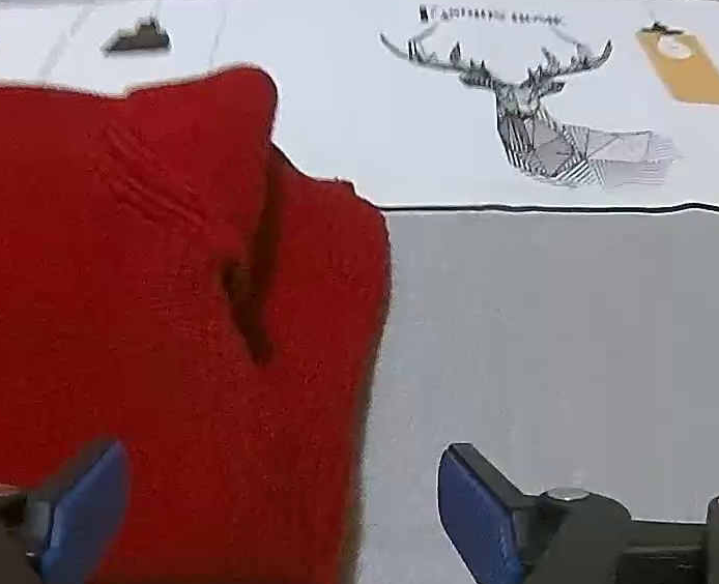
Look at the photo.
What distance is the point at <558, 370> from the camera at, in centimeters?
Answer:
37 centimeters or so.
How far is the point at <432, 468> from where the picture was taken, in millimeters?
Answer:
I'd say 330 millimeters.
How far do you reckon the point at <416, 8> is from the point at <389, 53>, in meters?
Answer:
My estimate is 0.09 meters.
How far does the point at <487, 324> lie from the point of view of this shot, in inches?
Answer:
Somewhere near 15 inches.
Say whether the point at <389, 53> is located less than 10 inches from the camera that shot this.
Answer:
No
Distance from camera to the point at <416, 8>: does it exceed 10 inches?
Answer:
Yes
